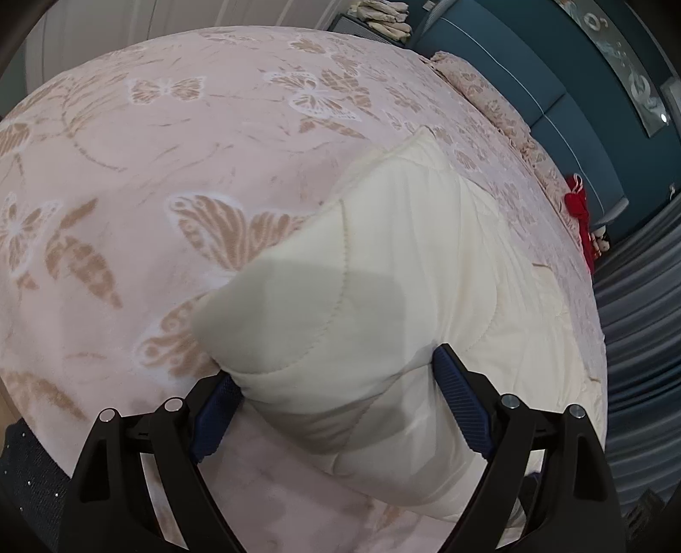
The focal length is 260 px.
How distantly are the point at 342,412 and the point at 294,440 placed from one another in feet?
0.103

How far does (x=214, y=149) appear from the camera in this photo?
0.483 feet

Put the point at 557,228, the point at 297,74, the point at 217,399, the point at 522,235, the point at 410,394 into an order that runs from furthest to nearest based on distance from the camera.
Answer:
the point at 557,228 > the point at 522,235 > the point at 297,74 > the point at 410,394 > the point at 217,399

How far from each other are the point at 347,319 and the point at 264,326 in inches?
1.13

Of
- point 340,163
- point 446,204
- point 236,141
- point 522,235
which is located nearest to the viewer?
point 446,204

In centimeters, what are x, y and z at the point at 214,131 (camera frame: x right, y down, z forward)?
(-9.1, -10.5, 15.4)

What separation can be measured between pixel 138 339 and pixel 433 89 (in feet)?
2.996

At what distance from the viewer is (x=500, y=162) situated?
0.612m

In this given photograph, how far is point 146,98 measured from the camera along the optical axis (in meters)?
0.130

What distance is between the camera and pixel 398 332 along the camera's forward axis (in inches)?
3.91

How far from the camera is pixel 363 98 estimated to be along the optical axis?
30.6 centimetres

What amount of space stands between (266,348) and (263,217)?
8.9 cm

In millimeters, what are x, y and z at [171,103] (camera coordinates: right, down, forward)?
(-133, -137, 142)

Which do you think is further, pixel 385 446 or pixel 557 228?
pixel 557 228

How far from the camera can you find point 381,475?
3.53 inches

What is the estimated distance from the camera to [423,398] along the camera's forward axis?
9.8cm

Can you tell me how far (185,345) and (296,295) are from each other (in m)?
0.059

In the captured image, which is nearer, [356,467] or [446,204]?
[356,467]

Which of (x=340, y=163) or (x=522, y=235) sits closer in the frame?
(x=340, y=163)

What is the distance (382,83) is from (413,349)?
19.18 inches

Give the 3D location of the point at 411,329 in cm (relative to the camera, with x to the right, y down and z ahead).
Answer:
(2.9, 2.1, 10.2)

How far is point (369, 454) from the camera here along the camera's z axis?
3.57 inches

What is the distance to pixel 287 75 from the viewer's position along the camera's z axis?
238 millimetres
